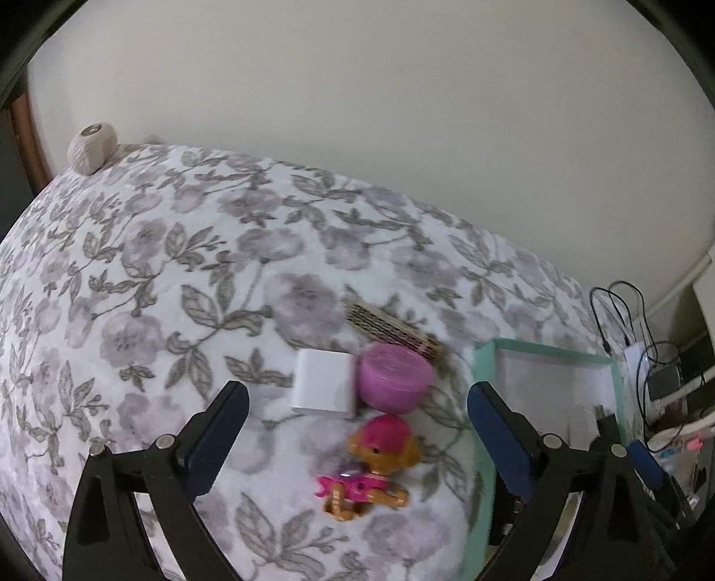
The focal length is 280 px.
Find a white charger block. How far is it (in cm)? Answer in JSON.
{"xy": [324, 386], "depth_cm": 17.2}
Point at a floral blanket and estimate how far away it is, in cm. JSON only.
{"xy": [167, 275], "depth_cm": 21.9}
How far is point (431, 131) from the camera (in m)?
0.29
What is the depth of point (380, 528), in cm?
14.7
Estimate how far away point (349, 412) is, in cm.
16.8
